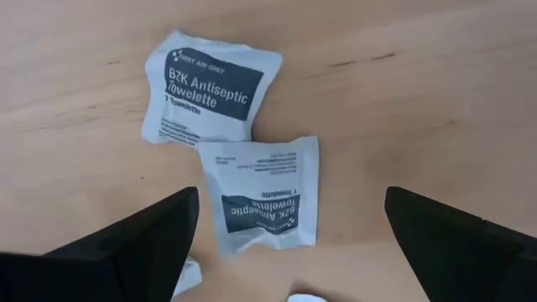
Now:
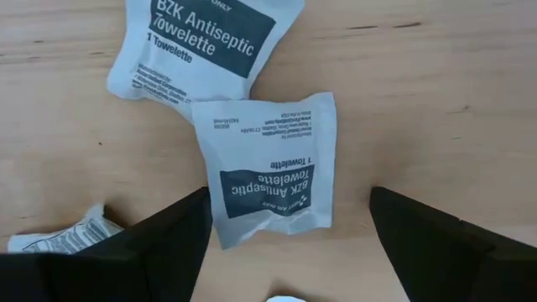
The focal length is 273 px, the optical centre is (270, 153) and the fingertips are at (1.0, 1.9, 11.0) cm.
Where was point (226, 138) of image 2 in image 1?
[226, 172]
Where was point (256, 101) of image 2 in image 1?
[250, 142]
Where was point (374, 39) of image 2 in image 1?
[354, 72]
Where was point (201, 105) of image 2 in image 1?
[206, 145]
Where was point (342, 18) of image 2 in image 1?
[322, 58]
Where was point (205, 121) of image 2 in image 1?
[208, 158]
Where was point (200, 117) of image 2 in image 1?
[205, 154]
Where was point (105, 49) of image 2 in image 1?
[137, 107]
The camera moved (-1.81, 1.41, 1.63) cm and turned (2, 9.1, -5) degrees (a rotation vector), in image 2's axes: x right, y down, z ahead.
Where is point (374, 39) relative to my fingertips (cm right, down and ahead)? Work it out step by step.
Match in image 1: (354, 72)
Lens distortion: small
With the camera's turn undone = (354, 72) rotated by (-2, -9.1, 5) degrees = (314, 90)
Disparity in x = 314 - 374 = -60 px
Pixels from centre = 314 - 270 = 44 px
Depth = (focal length · move right - pixels from centre · move ahead) / disparity = (273 · (-1.81) - 44 · 1.63) / (-60) = (-494.13 - 71.72) / (-60) = -565.85 / (-60) = 9.4 cm
Right of the camera = (x - centre x) · depth / focal length = (374 - 270) · 9.4 / 273 = 3.6 cm
Down from the camera = (y - centre y) · depth / focal length = (39 - 153) · 9.4 / 273 = -3.9 cm
Offset = (right, down, depth) - fingertips = (3.6, -3.9, 9.4) - (1.0, 1.9, 11.0) = (2.6, -5.8, -1.6) cm
If I closed now, would that point be between the fingertips? no
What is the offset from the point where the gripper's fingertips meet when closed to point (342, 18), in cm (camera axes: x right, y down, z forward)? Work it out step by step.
Match in image 1: (322, 58)
Lens distortion: small
With the camera's turn undone = (322, 58) rotated by (-2, -9.1, 5) degrees = (285, 73)
Disparity in x = 285 - 342 = -57 px
Pixels from centre = 285 - 270 = 15 px
Depth = (focal length · move right - pixels from centre · move ahead) / disparity = (273 · (-1.81) - 15 · 1.63) / (-57) = (-494.13 - 24.45) / (-57) = -518.58 / (-57) = 9.1 cm
Right of the camera = (x - centre x) · depth / focal length = (342 - 270) · 9.1 / 273 = 2.4 cm
Down from the camera = (y - centre y) · depth / focal length = (18 - 153) · 9.1 / 273 = -4.5 cm
Offset = (right, down, depth) - fingertips = (2.4, -4.5, 9.1) - (1.0, 1.9, 11.0) = (1.4, -6.4, -1.9) cm
If I closed now, would that point be between the fingertips? no
